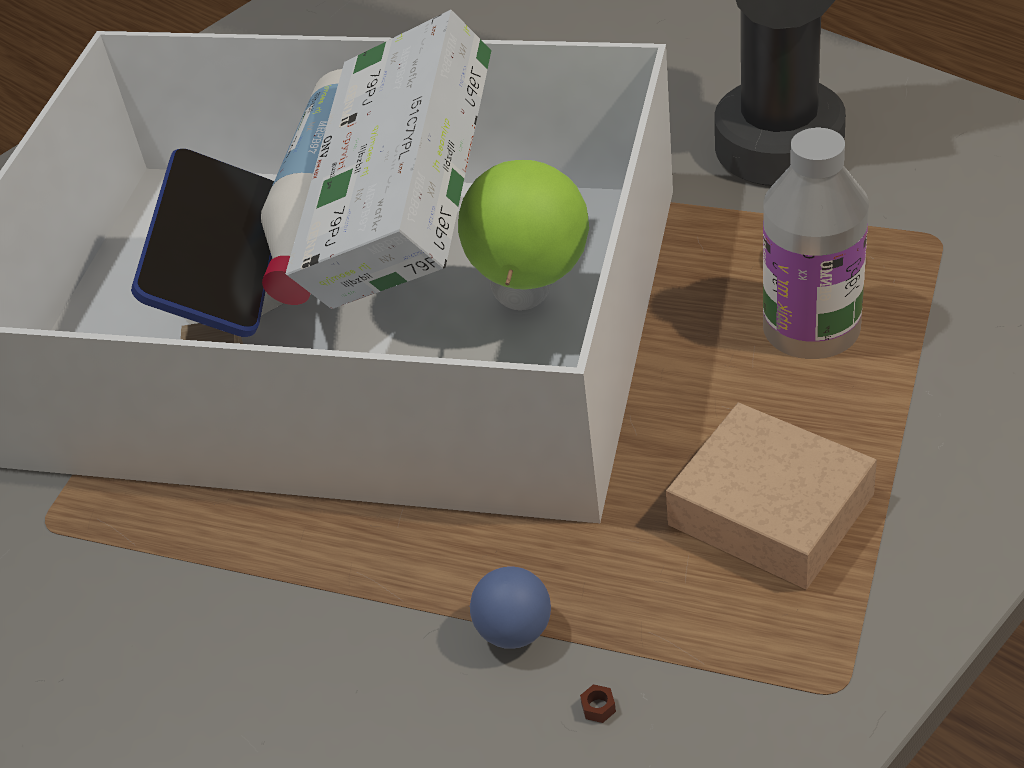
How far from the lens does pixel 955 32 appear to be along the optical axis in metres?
2.316

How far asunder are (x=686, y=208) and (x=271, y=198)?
29.0 cm

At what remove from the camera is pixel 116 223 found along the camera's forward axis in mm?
1123

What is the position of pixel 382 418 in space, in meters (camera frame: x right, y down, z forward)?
(-0.071, 0.019, 0.855)

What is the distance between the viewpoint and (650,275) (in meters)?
1.005

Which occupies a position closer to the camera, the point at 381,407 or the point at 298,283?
the point at 381,407

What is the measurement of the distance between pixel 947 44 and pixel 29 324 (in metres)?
1.662

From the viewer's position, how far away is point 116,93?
3.651 ft

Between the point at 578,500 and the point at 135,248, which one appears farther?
the point at 135,248

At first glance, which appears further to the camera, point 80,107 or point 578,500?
point 80,107

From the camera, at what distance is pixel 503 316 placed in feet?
3.305

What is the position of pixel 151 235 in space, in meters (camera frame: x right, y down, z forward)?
(-0.218, -0.090, 0.942)

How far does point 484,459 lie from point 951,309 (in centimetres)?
32.2

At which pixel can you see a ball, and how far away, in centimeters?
(510, 607), 79.9 centimeters

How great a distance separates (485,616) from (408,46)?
358mm

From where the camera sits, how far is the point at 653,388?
3.121 ft

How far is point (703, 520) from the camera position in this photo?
84.9 centimetres

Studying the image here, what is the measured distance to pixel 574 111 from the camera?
104.6 cm

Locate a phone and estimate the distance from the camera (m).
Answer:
[206,245], 0.958 m
